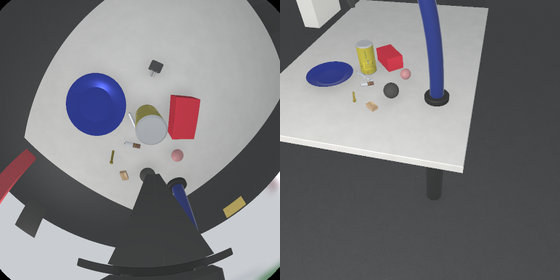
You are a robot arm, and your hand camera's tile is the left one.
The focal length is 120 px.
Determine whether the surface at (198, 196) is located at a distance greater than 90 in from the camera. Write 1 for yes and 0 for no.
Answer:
0
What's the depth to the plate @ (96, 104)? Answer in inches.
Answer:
12.5
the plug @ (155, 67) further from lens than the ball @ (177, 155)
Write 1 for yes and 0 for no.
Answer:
0
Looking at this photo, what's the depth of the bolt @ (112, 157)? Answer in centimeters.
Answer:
39.5
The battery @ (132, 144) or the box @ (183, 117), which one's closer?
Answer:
box
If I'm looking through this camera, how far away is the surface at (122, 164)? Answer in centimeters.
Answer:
42.2
